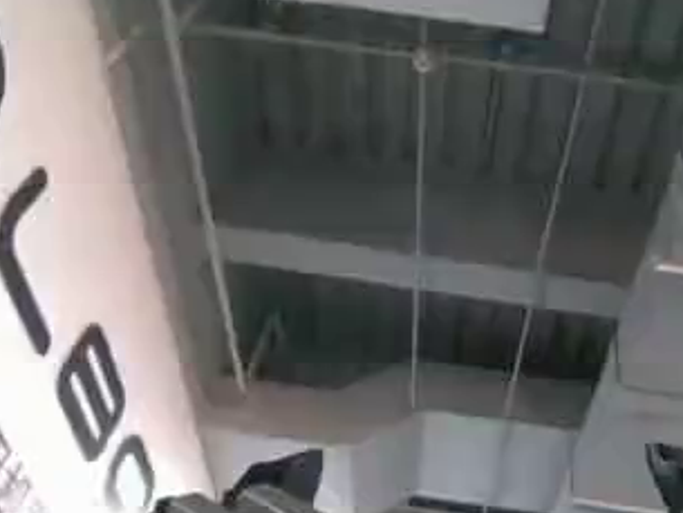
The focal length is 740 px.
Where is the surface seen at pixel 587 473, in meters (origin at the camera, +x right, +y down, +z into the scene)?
(0.804, 0.710, 2.310)

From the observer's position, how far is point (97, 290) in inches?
78.10

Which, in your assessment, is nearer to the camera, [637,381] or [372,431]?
[637,381]

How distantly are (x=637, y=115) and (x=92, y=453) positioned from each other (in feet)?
6.133

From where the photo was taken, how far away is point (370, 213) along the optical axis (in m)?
2.525

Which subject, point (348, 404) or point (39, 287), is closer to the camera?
point (39, 287)

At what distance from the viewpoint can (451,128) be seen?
2460mm

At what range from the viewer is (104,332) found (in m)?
2.063

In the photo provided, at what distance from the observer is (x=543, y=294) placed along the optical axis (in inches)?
94.21

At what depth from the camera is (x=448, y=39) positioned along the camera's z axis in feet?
7.274

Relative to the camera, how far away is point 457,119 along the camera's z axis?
2.428 meters

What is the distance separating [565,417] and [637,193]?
0.982m

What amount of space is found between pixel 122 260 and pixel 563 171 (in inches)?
52.73

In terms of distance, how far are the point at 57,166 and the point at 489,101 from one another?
1292mm

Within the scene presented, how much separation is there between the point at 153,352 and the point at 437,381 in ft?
3.861

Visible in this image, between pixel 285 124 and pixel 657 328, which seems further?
pixel 285 124

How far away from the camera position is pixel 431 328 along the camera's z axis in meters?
2.996

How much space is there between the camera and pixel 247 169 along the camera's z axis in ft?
8.697

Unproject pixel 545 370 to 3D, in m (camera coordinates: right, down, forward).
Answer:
(0.852, 0.476, 2.999)

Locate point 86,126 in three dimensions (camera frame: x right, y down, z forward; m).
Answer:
(-0.573, -0.295, 1.818)

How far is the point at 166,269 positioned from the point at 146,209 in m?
0.285
